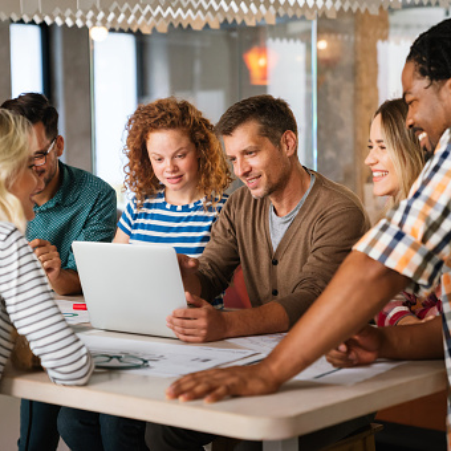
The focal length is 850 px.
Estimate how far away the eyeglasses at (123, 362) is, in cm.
169.2
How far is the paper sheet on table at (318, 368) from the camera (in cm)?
157.0
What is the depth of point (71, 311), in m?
2.339
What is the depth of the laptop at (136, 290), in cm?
195.1
